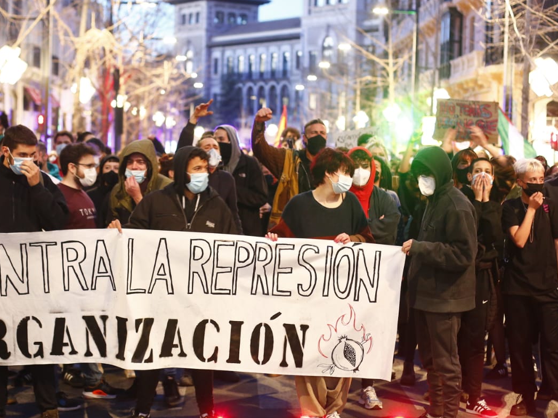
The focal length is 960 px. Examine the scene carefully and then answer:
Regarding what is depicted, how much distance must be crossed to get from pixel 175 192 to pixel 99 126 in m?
35.8

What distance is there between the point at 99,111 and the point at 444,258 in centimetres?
3914

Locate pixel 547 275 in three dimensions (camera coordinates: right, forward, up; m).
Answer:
(2.01, 7.20, -0.50)

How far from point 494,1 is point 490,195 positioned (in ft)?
85.3

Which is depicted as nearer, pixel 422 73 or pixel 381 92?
pixel 422 73

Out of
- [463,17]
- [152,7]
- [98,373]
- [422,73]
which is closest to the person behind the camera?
[98,373]

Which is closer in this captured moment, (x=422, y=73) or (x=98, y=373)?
(x=98, y=373)

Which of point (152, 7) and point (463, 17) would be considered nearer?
point (152, 7)

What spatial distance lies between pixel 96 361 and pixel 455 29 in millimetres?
39060

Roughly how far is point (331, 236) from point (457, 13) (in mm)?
38489

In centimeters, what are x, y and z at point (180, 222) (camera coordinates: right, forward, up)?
(-72, 704, -10)

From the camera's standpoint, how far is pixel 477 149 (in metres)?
11.7

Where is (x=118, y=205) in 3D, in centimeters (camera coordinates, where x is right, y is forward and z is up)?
(-140, 835, 3)

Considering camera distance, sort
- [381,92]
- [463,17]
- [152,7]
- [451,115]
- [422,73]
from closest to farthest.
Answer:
[451,115]
[152,7]
[463,17]
[422,73]
[381,92]

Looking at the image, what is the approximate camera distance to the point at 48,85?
2662 cm

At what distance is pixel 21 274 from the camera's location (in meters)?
6.90

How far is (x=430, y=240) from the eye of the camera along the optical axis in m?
6.92

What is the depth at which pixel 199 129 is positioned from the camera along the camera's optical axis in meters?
16.1

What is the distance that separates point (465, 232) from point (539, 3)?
1033 inches

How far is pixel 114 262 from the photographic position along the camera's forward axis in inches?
273

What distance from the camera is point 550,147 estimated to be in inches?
961

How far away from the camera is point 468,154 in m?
8.53

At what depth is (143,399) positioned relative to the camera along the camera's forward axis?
6.96 m
